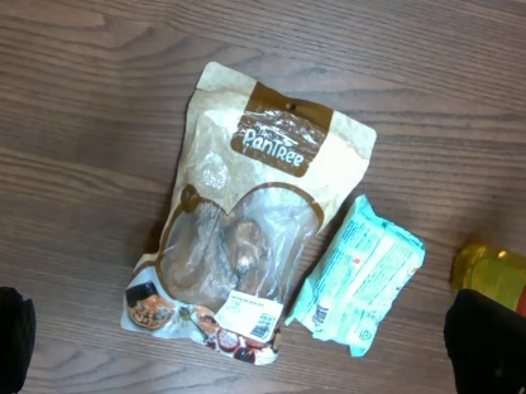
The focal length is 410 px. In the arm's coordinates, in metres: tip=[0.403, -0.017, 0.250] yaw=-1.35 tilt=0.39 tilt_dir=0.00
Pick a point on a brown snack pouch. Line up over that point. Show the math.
Brown snack pouch: at (276, 152)
Spot straight below the gripper: (199, 188)
Gap right in the image ≈ 0.064 m
Gap up in the image ≈ 0.028 m
Image right, in the arm's axes = (cos(yaw), sin(yaw)) = (cos(-1.35), sin(-1.35)) = (0.219, -0.976)
Image up, in the arm's axes = (-sin(yaw), cos(yaw)) = (0.976, 0.219)
Move = gap right × image right + gap up × image up = 0.064 × (0.219, -0.976) + 0.028 × (0.976, 0.219) = (0.041, -0.056) m
Goal = tip + move = (0.403, -0.017) + (0.041, -0.056) = (0.444, -0.073) m
Distance to move = √(0.041² + (-0.056)²) = 0.069 m
Lined up to begin with (within 0.02 m)? 0.069 ≥ 0.02, so no
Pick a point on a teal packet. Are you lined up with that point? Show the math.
Teal packet: at (368, 265)
Spot straight below the gripper: (199, 188)
Gap right in the image ≈ 0.141 m
Gap up in the image ≈ -0.065 m
Image right, in the arm's axes = (cos(yaw), sin(yaw)) = (cos(-1.35), sin(-1.35)) = (0.219, -0.976)
Image up, in the arm's axes = (-sin(yaw), cos(yaw)) = (0.976, 0.219)
Move = gap right × image right + gap up × image up = 0.141 × (0.219, -0.976) + (-0.065) × (0.976, 0.219) = (-0.033, -0.152) m
Goal = tip + move = (0.403, -0.017) + (-0.033, -0.152) = (0.370, -0.169) m
Distance to move = √((-0.033)² + (-0.152)²) = 0.156 m
Lined up (within 0.02 m)? 0.156 ≥ 0.02, so no
